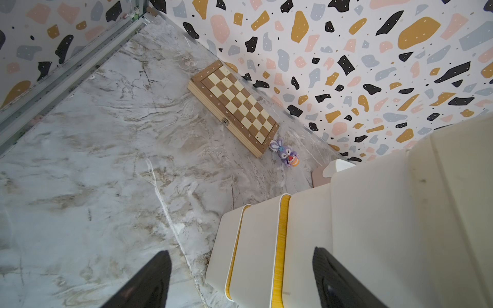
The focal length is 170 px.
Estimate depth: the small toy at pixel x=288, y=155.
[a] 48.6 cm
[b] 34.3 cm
a

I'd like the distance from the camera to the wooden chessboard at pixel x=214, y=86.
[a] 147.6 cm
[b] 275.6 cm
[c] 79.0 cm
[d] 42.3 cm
d

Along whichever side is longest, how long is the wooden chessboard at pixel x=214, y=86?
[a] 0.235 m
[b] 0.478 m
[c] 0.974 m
a

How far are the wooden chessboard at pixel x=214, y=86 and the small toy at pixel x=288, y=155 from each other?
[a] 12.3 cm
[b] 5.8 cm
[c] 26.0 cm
c

